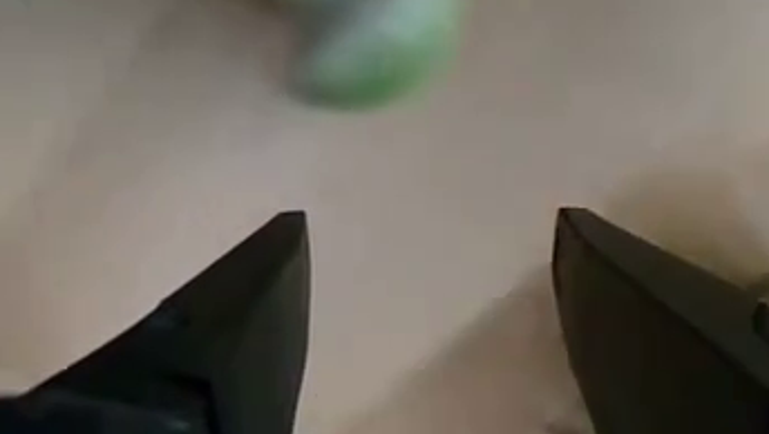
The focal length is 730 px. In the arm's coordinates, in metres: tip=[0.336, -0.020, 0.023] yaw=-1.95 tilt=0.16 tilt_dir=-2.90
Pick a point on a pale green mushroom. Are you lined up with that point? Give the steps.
Pale green mushroom: pixel (352, 7)
Spot straight below the gripper: (395, 154)
Gap right in the picture ≈ -0.009 m
Gap up in the picture ≈ 0.031 m
Picture right, in the arm's axes = (cos(yaw), sin(yaw)) = (cos(-1.95), sin(-1.95)) = (-0.370, -0.929)
Picture up, in the arm's axes = (-sin(yaw), cos(yaw)) = (0.929, -0.370)
Move = gap right × picture right + gap up × picture up = -0.009 × (-0.370, -0.929) + 0.031 × (0.929, -0.370) = (0.032, -0.003) m
New position = tip + move = (0.336, -0.020) + (0.032, -0.003) = (0.368, -0.023) m
Length of the move = √(0.032² + (-0.003)²) = 0.032 m
Lined up (within 0.02 m)? 0.032 ≥ 0.02, so no
